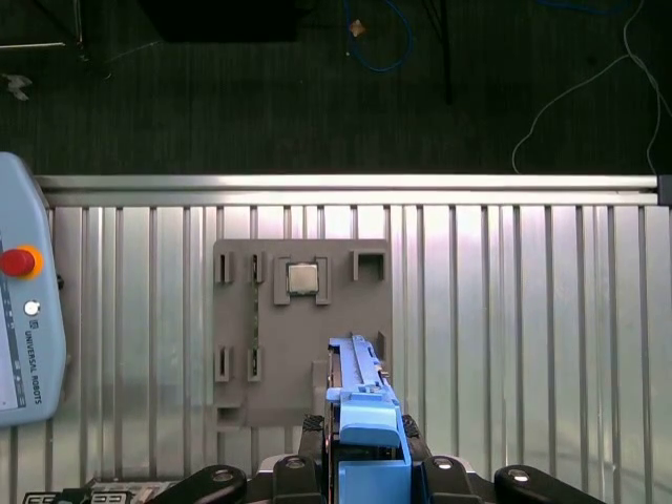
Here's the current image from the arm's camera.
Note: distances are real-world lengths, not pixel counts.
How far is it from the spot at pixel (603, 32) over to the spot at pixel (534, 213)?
127.1 centimeters
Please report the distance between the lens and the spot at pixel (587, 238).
50.7 centimeters
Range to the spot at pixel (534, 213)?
50.5 centimeters
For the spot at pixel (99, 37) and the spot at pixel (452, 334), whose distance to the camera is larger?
the spot at pixel (99, 37)
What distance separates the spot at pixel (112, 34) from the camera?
129.3 centimeters
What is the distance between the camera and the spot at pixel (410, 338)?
49.6 centimeters
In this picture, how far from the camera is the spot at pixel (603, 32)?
135.8 centimeters
